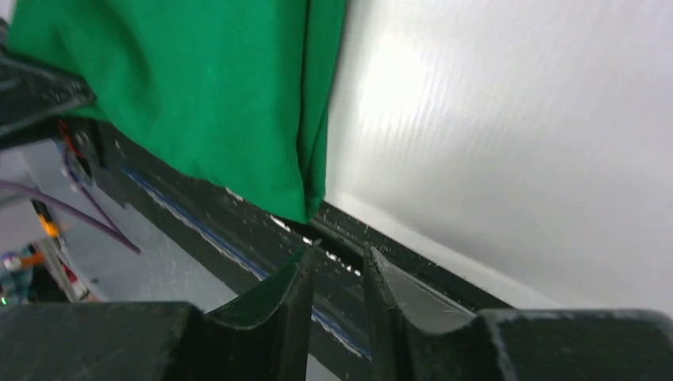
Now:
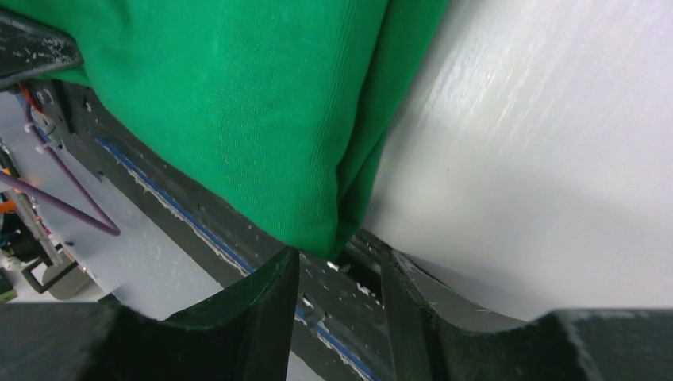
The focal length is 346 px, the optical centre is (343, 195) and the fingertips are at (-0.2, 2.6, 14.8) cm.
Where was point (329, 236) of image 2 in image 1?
[296, 201]
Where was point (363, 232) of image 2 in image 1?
[331, 213]
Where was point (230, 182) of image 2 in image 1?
[225, 164]
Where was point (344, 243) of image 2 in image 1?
[312, 212]
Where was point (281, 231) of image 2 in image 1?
[261, 196]
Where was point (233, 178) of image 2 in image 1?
[227, 160]
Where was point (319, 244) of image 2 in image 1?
[289, 208]
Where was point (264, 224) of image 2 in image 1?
[250, 194]
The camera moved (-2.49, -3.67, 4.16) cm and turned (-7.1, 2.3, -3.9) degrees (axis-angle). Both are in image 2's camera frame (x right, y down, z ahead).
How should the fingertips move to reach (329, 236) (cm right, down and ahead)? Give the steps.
Match in image 1: (296, 201)
Lens distortion: small
Without the rotation = (296, 201) rotated by (7.1, -2.3, 3.9) degrees = (283, 154)
Parallax in y = 154 - 236 = -82 px
Pixels from centre = 154 - 195 = -41 px
Depth = (focal length * move down - pixels from centre * move ahead) / parallax = (346 * (-3.67) - (-41) * 4.16) / (-82) = (-1269.82 - (-170.56)) / (-82) = -1099.26 / (-82) = 13.4 cm
Right of the camera = (x - centre x) * depth / focal length = (329 - 343) * 13.4 / 346 = -0.5 cm
Down from the camera = (y - centre y) * depth / focal length = (236 - 195) * 13.4 / 346 = 1.6 cm
From the fingertips = (right, down, depth) - fingertips = (-0.5, 1.6, 13.4) - (-0.2, 2.6, 14.8) = (-0.3, -1.0, -1.4) cm
Between the fingers? maybe
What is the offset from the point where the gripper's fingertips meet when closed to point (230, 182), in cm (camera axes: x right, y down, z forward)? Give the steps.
Match in image 1: (225, 164)
Lens distortion: small
Without the rotation = (225, 164) rotated by (7.1, -2.3, 3.9) degrees = (211, 110)
Parallax in y = 110 - 182 = -72 px
Pixels from centre = 110 - 195 = -85 px
Depth = (focal length * move down - pixels from centre * move ahead) / parallax = (346 * (-3.67) - (-85) * 4.16) / (-72) = (-1269.82 - (-353.6)) / (-72) = -916.22 / (-72) = 12.7 cm
Right of the camera = (x - centre x) * depth / focal length = (230 - 343) * 12.7 / 346 = -4.1 cm
Down from the camera = (y - centre y) * depth / focal length = (182 - 195) * 12.7 / 346 = -0.5 cm
From the fingertips = (right, down, depth) - fingertips = (-4.1, -0.5, 12.7) - (-0.2, 2.6, 14.8) = (-3.9, -3.1, -2.1) cm
Between the fingers? no
